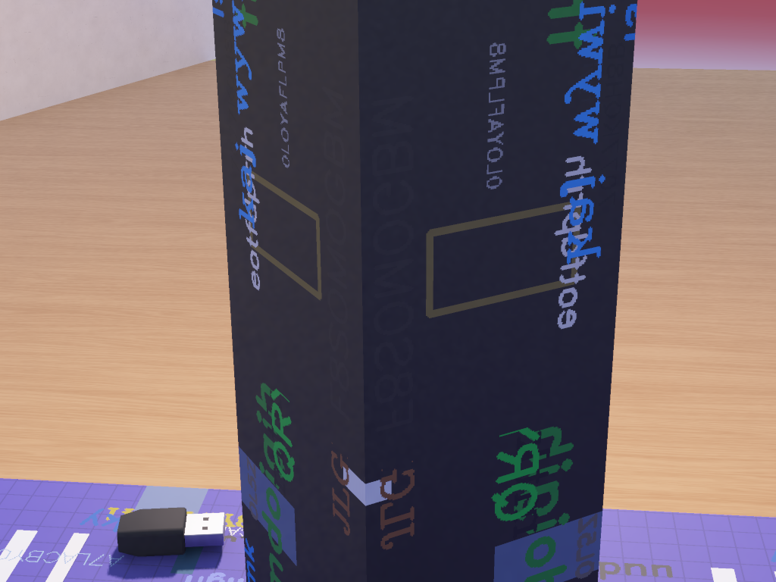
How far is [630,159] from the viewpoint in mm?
3635

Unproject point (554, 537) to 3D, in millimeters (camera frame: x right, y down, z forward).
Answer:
(39, 59, 305)

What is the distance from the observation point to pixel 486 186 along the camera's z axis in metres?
0.260

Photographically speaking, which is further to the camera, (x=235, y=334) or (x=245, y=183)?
(x=235, y=334)

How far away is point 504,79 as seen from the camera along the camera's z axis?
0.830 ft

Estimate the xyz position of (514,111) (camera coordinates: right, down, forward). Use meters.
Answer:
(0.025, -0.036, 0.257)

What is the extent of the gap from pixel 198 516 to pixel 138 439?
1.815 metres

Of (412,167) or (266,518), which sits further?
(266,518)

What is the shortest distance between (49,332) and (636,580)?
2.321m

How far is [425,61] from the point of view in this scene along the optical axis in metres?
0.243

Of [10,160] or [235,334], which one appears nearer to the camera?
[235,334]

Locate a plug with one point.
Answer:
(168, 531)

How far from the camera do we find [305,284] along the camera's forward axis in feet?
0.914

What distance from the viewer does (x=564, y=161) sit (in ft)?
0.877

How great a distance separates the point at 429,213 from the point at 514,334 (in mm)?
38

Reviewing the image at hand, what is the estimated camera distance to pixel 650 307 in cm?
267.3

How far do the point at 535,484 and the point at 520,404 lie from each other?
0.075 ft

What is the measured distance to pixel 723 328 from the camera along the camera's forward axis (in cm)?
257.3
